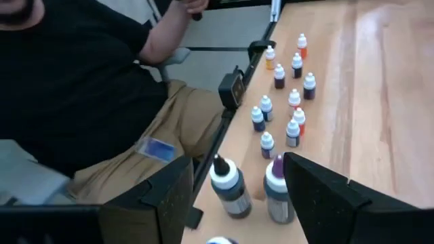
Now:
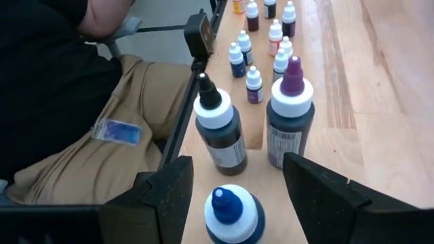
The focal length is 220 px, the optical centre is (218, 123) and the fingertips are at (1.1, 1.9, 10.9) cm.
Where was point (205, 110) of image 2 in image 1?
[217, 177]
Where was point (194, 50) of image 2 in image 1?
[226, 102]
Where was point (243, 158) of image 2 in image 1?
[247, 207]
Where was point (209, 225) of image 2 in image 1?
out of view
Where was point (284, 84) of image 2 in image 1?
[273, 169]
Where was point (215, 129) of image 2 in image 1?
[223, 189]
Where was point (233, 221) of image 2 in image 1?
out of view
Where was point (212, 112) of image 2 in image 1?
[222, 179]
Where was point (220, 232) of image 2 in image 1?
out of view
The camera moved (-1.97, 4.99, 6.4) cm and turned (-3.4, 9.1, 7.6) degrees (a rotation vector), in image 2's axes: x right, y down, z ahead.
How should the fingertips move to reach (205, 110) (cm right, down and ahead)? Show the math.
Match in image 1: (217, 177)
Lens distortion: small
Corrected for the turn = (217, 177) rotated by (3.4, -9.1, -7.6) degrees = (188, 166)
Parallax in y = 166 - 110 = 56 px
Pixels from centre = 166 - 123 = 43 px
Depth = (focal length * move down - pixels from centre * move ahead) / parallax = (220 * 4.99 - 43 * 6.4) / 56 = (1097.8 - 275.2) / 56 = 822.6 / 56 = 14.7 cm
Right of the camera = (x - centre x) * depth / focal length = (205 - 218) * 14.7 / 220 = -0.9 cm
Down from the camera = (y - centre y) * depth / focal length = (110 - 123) * 14.7 / 220 = -0.9 cm
Offset = (right, down, depth) - fingertips = (-0.9, -0.9, 14.7) - (1.1, 1.9, 10.9) = (-2.0, -2.8, 3.8) cm
Between the fingers? no
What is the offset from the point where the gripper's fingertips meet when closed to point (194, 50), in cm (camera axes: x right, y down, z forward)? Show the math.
Match in image 1: (226, 102)
Lens distortion: small
Corrected for the turn = (226, 102) rotated by (3.4, -9.1, -7.6) degrees = (187, 90)
Parallax in y = 90 - 50 = 40 px
Pixels from centre = 90 - 123 = -33 px
Depth = (focal length * move down - pixels from centre * move ahead) / parallax = (220 * 4.99 - (-33) * 6.4) / 40 = (1097.8 - (-211.2)) / 40 = 1309 / 40 = 32.7 cm
Right of the camera = (x - centre x) * depth / focal length = (194 - 218) * 32.7 / 220 = -3.6 cm
Down from the camera = (y - centre y) * depth / focal length = (50 - 123) * 32.7 / 220 = -10.9 cm
Offset = (right, down, depth) - fingertips = (-3.6, -10.9, 32.7) - (1.1, 1.9, 10.9) = (-4.7, -12.8, 21.8) cm
Between the fingers? no
